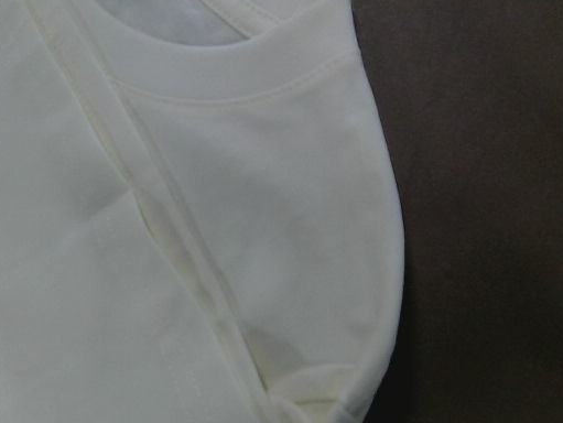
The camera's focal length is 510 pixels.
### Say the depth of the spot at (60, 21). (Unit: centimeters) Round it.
roughly 20 cm

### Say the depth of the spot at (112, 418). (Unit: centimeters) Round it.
roughly 18 cm

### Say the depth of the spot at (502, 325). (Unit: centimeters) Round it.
roughly 15 cm

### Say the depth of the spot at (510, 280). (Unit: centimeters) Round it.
roughly 15 cm

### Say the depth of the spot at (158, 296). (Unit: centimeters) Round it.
roughly 18 cm

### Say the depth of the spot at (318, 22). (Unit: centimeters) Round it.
roughly 18 cm

